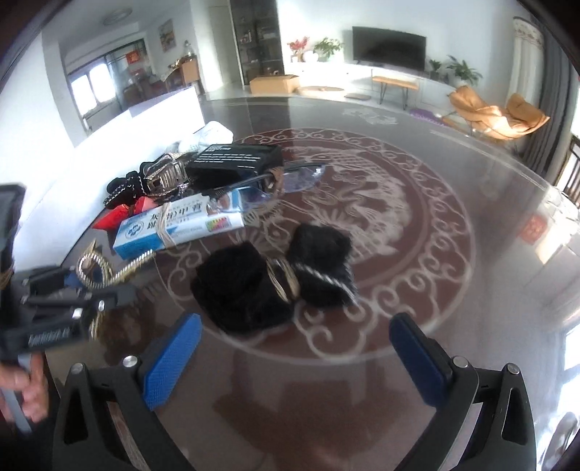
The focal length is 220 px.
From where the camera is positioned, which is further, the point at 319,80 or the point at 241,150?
the point at 319,80

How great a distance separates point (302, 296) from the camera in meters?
0.142

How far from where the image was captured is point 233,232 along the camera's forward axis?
0.201 metres

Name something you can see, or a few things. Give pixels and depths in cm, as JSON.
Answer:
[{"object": "dark patterned table", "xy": [417, 225], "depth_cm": 19.0}]

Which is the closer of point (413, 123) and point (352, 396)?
point (352, 396)

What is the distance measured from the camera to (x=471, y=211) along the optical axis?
0.197 metres

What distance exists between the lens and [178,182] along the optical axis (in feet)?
0.757

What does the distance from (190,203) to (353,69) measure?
2.855 meters

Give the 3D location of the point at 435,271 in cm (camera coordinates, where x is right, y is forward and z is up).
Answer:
(11.6, 15.7, -1.9)

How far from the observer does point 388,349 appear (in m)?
0.126

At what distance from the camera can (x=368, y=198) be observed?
216mm

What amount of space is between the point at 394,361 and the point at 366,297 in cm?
5.1

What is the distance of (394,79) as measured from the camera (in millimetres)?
1751

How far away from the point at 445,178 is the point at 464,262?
139 millimetres

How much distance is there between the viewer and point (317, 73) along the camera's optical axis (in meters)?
2.202

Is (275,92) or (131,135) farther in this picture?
(275,92)

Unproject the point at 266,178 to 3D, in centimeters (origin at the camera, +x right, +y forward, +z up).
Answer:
(-2.6, 19.9, 6.6)

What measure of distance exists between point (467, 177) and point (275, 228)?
0.937 feet
